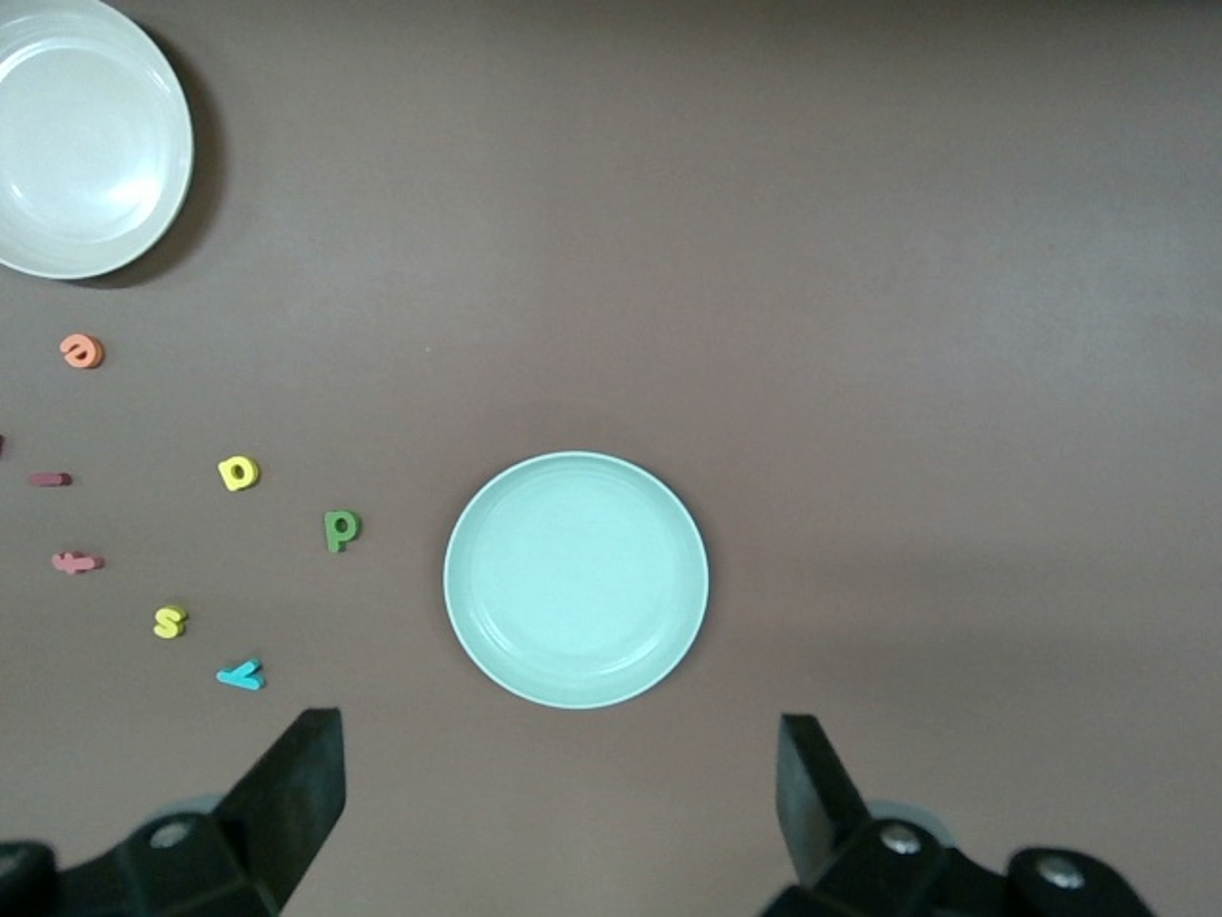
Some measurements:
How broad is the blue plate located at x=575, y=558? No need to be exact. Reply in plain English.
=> 0.20 m wide.
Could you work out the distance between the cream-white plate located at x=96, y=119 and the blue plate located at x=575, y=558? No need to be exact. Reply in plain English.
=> roughly 0.49 m
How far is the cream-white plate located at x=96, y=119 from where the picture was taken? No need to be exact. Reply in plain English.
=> 0.55 m.
